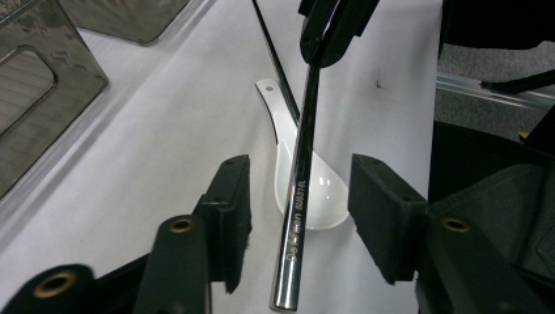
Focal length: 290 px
Q1. Compare the surface at (135, 151) with the surface at (526, 191): which one is closer to the camera? Use a full sentence.
A1. Of the surface at (135, 151) and the surface at (526, 191), the one in front from the camera's view is the surface at (135, 151).

Q2. Calculate the distance from the white soup spoon at (327, 198) to the surface at (135, 151). Use centimeters. Use a full sentence.
A2. The straight-line distance between the white soup spoon at (327, 198) and the surface at (135, 151) is 13.6 cm.

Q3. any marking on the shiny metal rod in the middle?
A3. Yes, there's lettering along its side near the lower end.

Q4. Estimate the distance between the camera and the white soup spoon at (327, 198). Use centimeters. Use a full sentence.
A4. From the viewpoint of this photo, the white soup spoon at (327, 198) is 16.4 cm away.

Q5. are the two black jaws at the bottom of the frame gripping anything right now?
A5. No, they look open, with nothing clamped between them.

Q6. Estimate the distance between the camera and the surface at (513, 130). Use centimeters. Use a full sentence.
A6. The distance between the lens and the surface at (513, 130) is 97.5 cm.

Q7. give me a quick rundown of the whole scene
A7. A white soup spoon lies on a white work surface, with slim metal rods that look like chopsticks above it. Metal trays or bins sit at the upper left, and there's dark material and grey floor off to the right. Black robot parts show at the top and bottom of the frame.

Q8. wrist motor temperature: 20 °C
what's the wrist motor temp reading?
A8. The wrist motor temperature reads 20 °C.

